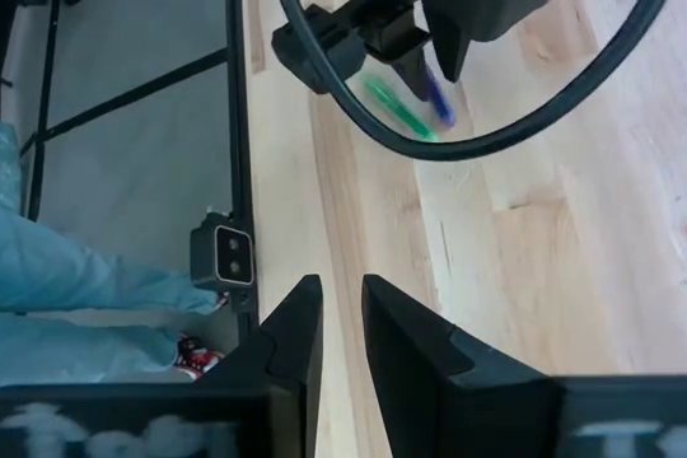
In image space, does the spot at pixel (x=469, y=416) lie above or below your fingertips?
In the photo, the spot at pixel (x=469, y=416) is below the fingertips.

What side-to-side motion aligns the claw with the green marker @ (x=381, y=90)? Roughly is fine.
About 2 in right, I think.

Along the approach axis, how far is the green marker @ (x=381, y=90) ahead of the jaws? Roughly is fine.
10 in.

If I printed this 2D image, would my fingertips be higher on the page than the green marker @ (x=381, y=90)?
No.

